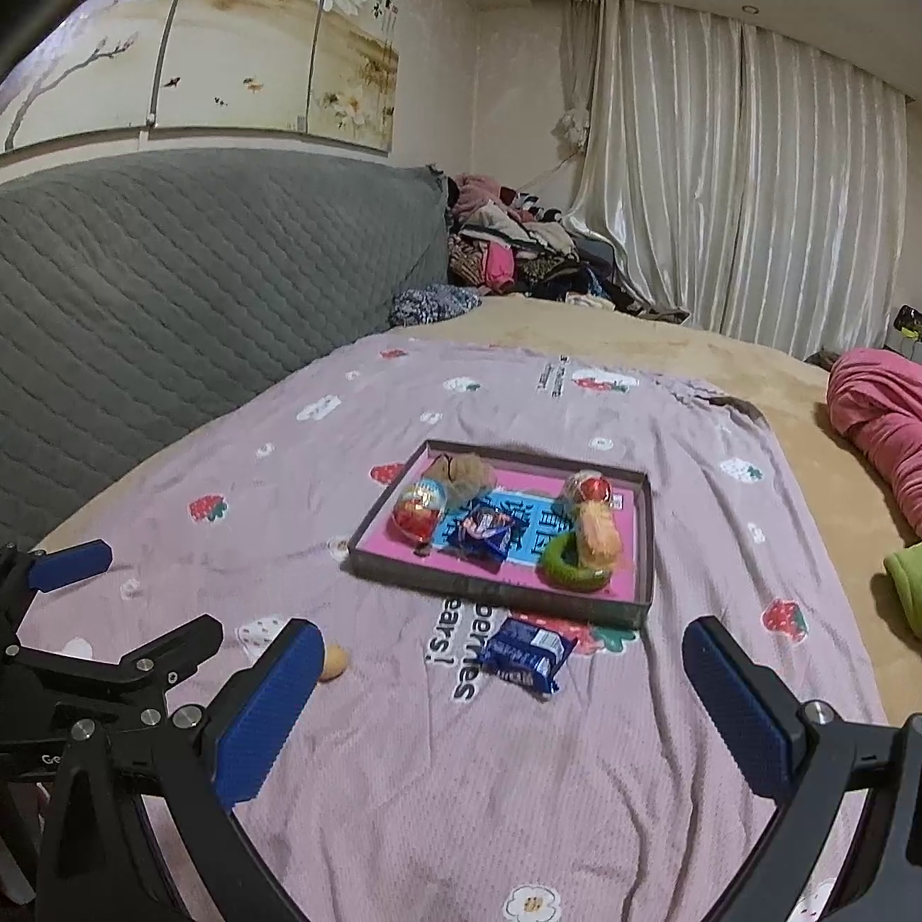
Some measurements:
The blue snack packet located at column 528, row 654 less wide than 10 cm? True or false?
true
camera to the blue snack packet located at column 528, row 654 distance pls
0.328 m
